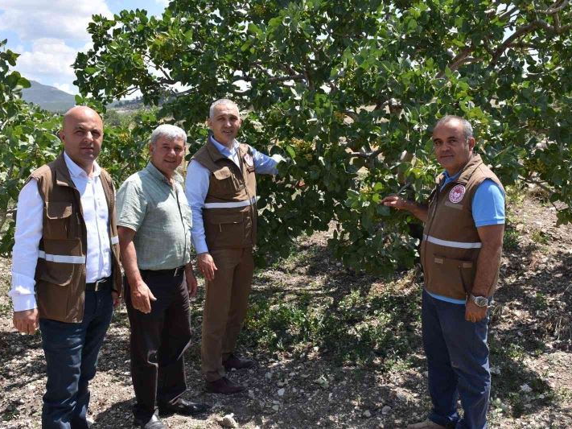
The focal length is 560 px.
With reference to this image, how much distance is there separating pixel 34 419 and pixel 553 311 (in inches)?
170

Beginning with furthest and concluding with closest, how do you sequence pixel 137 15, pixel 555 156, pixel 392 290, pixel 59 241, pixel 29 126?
pixel 392 290
pixel 137 15
pixel 555 156
pixel 29 126
pixel 59 241

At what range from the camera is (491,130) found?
364 centimetres

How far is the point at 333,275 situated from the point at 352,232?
2.27 m

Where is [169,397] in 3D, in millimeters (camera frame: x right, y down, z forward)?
(-748, 1171, 3580)

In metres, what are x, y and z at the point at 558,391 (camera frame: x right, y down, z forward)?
(1.88, 1.22, 3.89)

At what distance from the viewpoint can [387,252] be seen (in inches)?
158

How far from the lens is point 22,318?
256cm

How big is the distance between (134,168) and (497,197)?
2.85 m

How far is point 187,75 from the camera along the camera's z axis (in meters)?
4.65

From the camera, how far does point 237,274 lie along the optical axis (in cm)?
400

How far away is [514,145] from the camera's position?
3997 millimetres

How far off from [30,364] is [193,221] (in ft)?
6.62

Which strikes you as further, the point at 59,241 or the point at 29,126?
the point at 29,126

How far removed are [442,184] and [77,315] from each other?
6.69ft

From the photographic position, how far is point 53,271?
8.72 ft

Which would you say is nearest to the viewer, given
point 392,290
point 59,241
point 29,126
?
point 59,241

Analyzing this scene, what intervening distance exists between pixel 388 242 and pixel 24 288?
261 cm

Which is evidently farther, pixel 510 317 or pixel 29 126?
pixel 510 317

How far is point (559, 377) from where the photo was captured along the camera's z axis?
409 cm

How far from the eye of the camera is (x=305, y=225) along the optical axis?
4.53 metres

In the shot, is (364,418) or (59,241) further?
(364,418)

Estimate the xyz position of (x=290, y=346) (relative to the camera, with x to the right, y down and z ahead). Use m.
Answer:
(0.03, 1.10, 4.65)
